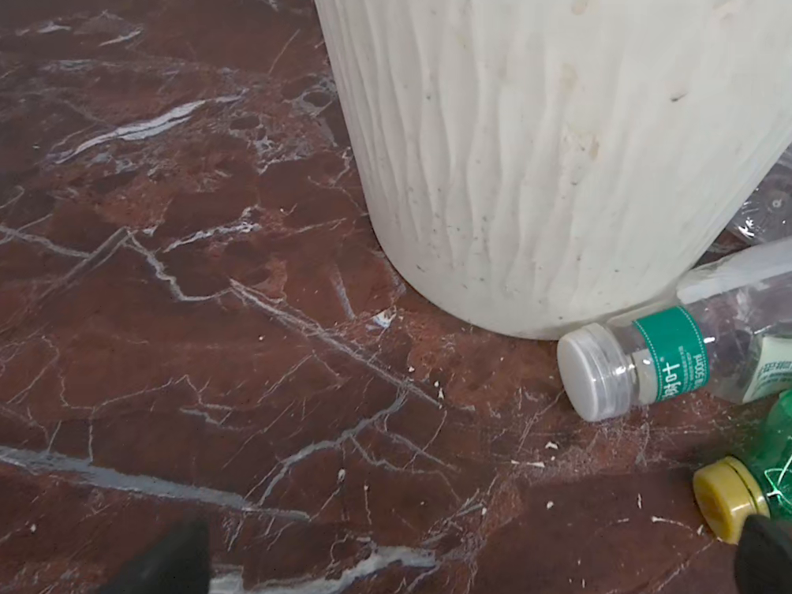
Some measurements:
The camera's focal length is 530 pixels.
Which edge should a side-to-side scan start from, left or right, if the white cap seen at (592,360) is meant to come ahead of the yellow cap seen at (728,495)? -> left
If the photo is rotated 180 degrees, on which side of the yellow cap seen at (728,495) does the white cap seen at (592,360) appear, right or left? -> right
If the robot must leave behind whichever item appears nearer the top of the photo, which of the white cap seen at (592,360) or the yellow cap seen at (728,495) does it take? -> the yellow cap
